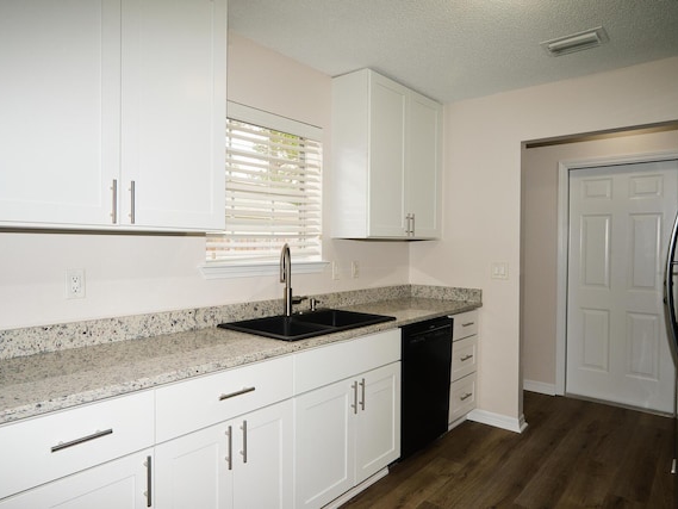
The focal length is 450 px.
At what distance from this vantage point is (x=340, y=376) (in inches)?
85.8

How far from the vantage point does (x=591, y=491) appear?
8.04ft

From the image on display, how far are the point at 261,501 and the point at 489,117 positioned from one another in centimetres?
294

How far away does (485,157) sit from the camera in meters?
3.39

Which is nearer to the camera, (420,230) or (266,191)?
(266,191)

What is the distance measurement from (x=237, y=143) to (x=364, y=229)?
0.94m

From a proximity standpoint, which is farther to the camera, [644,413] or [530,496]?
[644,413]

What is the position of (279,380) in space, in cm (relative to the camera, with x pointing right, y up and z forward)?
(-25, -53, 189)

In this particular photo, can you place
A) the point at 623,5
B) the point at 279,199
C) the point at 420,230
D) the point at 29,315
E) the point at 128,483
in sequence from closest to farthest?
the point at 128,483
the point at 29,315
the point at 623,5
the point at 279,199
the point at 420,230

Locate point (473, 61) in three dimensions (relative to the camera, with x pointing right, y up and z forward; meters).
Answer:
(0.82, 1.18, 2.71)

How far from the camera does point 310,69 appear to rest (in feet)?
9.45

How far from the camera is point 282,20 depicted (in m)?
2.26

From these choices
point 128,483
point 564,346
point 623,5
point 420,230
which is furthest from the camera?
point 564,346

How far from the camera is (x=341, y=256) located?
314 cm

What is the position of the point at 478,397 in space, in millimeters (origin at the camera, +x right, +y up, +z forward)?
(1085, -1111, 3448)

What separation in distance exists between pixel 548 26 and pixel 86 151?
2220 millimetres

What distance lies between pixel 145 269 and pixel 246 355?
692mm

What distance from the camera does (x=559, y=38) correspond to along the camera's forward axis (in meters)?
2.39

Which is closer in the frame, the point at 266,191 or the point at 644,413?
the point at 266,191

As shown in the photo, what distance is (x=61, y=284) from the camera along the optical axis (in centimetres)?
180

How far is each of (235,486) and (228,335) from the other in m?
0.65

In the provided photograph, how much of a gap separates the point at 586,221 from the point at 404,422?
2.51 meters

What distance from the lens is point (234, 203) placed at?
2.46 m
